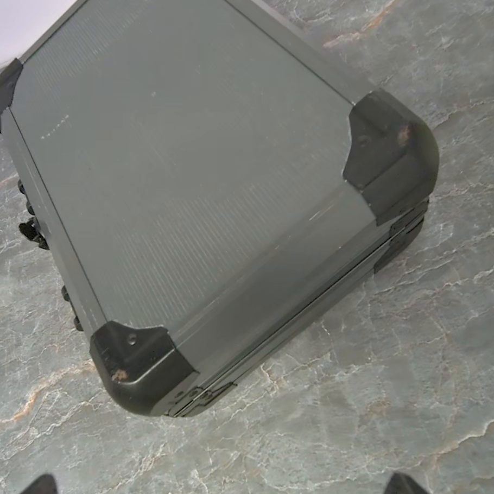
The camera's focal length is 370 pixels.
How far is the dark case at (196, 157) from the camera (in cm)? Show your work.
True size: about 20.2 cm
Endpoints: (58, 270), (327, 52)
Size in the image = sqrt((327 - 58)^2 + (270 - 52)^2) = 346 px
Depth = focal length * true size / size in the image = 370 * 20.2 / 346 = 21.6 cm
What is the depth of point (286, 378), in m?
0.264
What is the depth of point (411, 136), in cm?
17.5
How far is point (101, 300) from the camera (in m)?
0.214
